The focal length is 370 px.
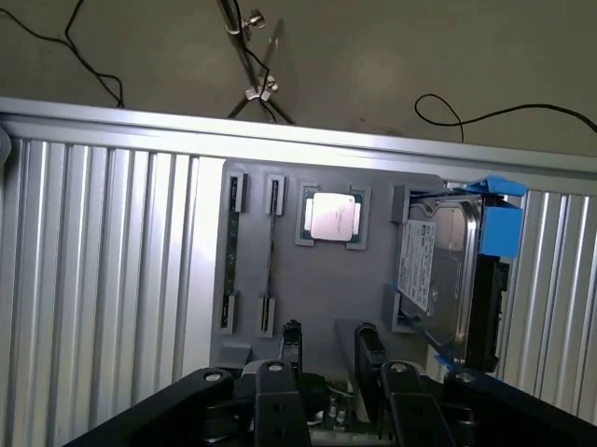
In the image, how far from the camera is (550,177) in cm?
35.0

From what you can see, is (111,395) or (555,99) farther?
(555,99)

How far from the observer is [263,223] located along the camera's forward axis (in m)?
0.342

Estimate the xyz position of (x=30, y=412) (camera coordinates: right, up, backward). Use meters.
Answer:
(-0.259, -0.179, -0.352)

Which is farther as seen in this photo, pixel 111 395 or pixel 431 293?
pixel 111 395

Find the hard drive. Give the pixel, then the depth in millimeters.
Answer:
[438, 266], 235 millimeters

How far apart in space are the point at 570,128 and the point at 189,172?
4.400ft

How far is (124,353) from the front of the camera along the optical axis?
35.1 centimetres

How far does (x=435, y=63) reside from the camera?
1188 mm

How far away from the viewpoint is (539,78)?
1196 millimetres

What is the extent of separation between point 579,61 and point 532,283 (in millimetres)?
1244

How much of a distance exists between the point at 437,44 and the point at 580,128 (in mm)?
547

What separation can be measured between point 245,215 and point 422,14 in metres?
1.174

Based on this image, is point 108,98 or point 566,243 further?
point 108,98

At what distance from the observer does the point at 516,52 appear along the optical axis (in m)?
1.193

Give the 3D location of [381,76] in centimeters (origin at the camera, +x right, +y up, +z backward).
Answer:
(27.3, 49.0, -118.3)

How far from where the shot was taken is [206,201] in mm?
346

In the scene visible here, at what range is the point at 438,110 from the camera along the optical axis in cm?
119.1
